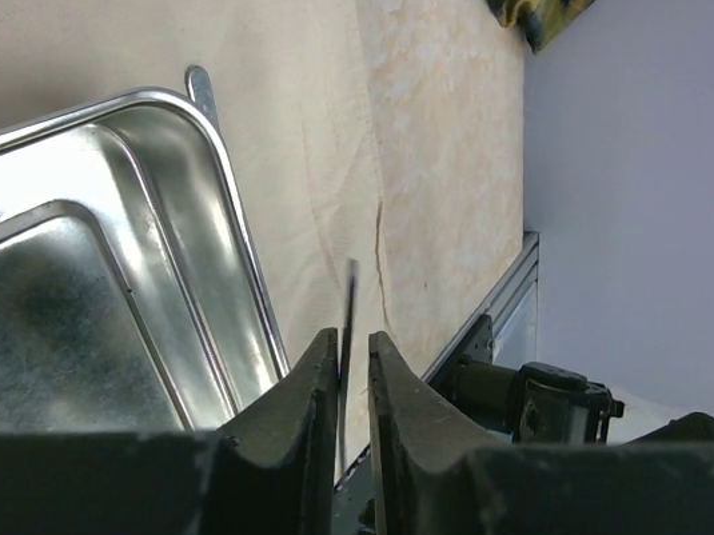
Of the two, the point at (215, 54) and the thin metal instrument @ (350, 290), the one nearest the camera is the point at (215, 54).
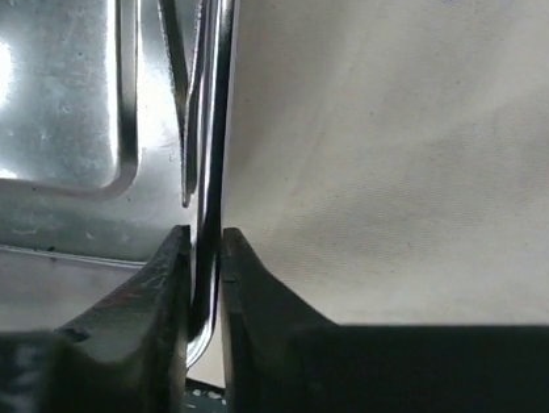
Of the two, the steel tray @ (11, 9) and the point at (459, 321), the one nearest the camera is the steel tray @ (11, 9).
